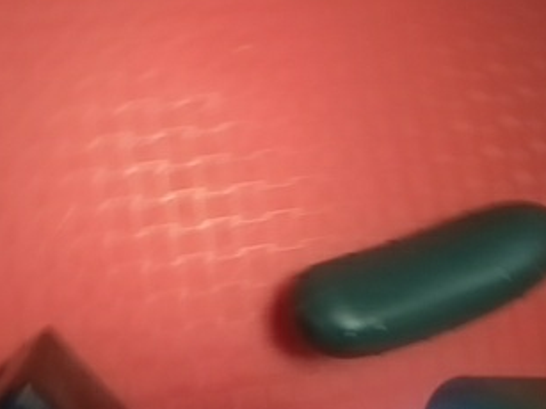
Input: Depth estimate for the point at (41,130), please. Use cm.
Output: 14.6 centimeters
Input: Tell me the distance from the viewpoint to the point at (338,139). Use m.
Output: 0.174 meters
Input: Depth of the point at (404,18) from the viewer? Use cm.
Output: 18.8 centimeters
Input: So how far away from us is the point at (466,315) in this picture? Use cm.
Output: 16.2 centimeters
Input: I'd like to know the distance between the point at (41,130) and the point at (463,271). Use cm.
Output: 11.4 centimeters
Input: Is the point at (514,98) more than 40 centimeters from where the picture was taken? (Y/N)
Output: N
